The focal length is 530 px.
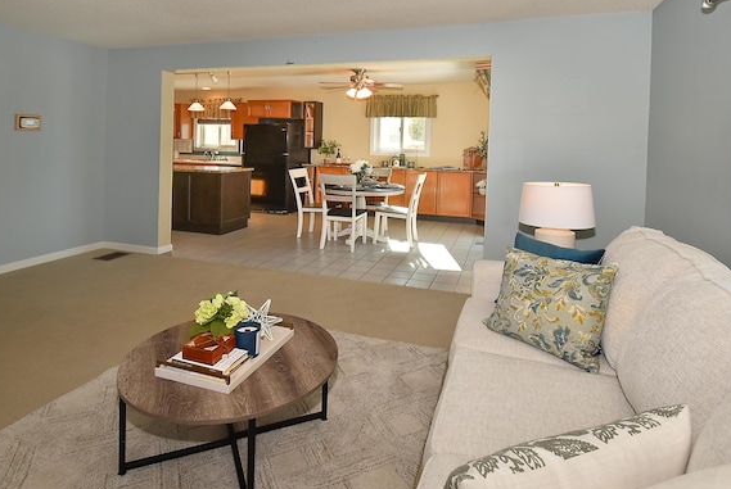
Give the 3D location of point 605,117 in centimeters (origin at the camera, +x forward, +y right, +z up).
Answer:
(424, 191, 101)

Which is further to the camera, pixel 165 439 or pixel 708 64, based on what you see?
pixel 708 64

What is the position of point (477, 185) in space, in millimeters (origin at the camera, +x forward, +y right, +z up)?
(8752, 1836, 973)

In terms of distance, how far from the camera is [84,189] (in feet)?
19.3

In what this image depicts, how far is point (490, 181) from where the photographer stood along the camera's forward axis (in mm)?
4605

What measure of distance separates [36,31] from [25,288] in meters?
2.52

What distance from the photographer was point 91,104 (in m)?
5.82

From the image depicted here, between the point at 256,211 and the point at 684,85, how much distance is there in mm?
7799

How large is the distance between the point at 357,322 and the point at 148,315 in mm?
1534

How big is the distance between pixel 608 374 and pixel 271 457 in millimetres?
1324

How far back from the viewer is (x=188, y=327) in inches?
93.6

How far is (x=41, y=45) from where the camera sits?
16.9 feet

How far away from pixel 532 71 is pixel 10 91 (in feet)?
15.6

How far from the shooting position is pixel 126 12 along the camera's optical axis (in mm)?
4324

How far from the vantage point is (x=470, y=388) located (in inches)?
71.4

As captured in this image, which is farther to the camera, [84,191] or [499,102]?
[84,191]

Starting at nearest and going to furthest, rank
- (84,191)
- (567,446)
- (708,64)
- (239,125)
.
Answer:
(567,446) < (708,64) < (84,191) < (239,125)

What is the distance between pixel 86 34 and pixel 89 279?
7.97 feet

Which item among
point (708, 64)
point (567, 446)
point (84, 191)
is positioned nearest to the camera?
point (567, 446)

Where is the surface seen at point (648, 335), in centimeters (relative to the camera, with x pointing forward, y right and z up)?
(169, 89, -29)

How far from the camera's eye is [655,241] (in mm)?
2282

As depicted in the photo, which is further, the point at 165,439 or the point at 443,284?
the point at 443,284

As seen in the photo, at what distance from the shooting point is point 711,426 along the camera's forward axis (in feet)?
3.44
